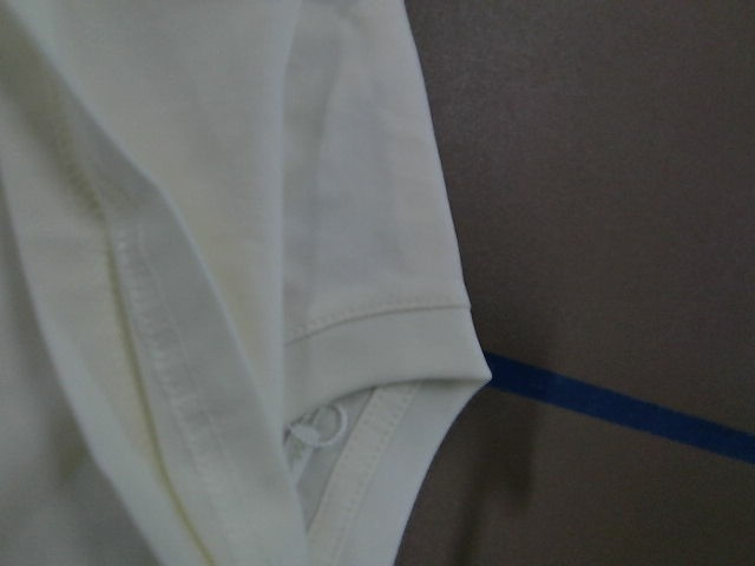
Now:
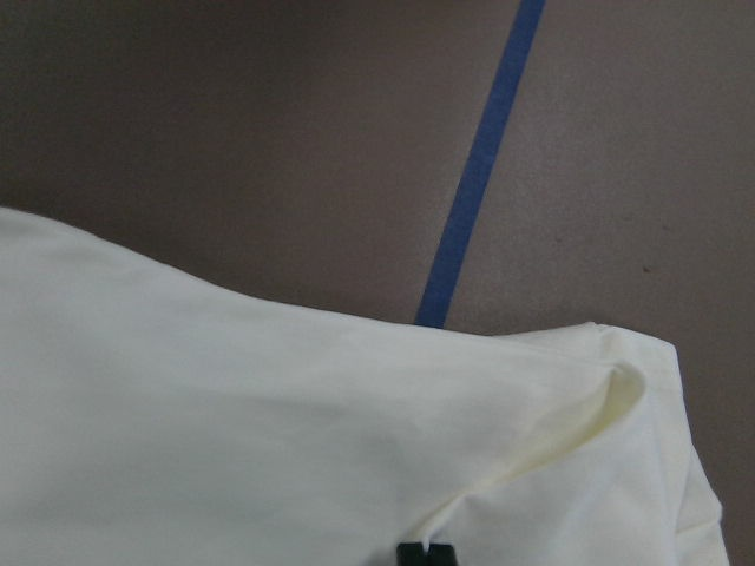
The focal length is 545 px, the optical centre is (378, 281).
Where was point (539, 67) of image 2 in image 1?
out of view
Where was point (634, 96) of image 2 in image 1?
out of view
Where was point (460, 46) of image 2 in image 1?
out of view
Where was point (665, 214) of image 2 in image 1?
out of view
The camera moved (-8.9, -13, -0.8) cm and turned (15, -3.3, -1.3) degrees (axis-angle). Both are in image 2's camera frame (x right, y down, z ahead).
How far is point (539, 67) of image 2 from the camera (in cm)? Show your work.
In image 1: out of view, so can't triangulate
Depth ≈ 21.9 cm
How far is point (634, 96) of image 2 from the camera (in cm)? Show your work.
In image 1: out of view, so can't triangulate
Depth ≈ 22.5 cm
